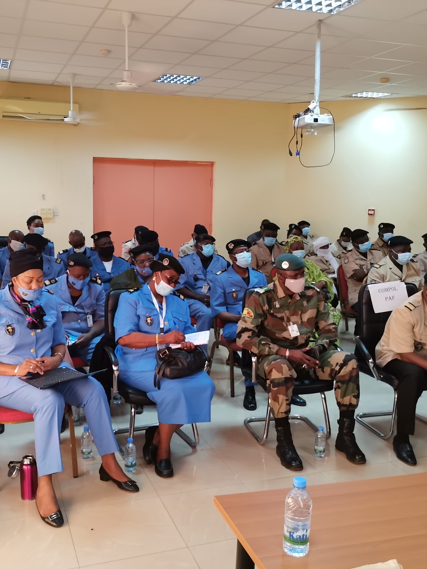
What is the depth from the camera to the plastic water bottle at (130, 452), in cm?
350.0
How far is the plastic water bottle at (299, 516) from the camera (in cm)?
161.4
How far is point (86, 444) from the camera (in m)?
3.715
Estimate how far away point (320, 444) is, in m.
3.795
